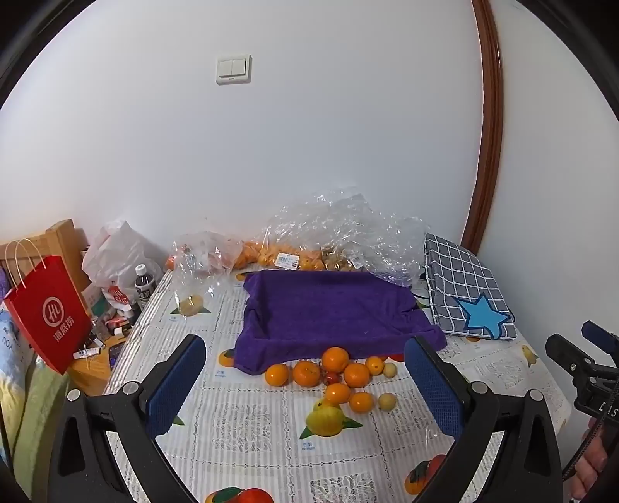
How far is pixel (203, 286) to pixel (223, 281)? Give it in mm. Return JSON. -> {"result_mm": 51}
Find the real distance, not the image one, between pixel (236, 101) and pixel (375, 380). Give it in mm. Return JSON. -> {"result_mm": 691}
Compute the norm of the vector from pixel (129, 147) to pixel (296, 245). Give it in mm. Return JSON. -> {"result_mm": 597}
How far away from the viewer does pixel (375, 380) sit? Give it in mm. Return JSON. -> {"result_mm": 341}
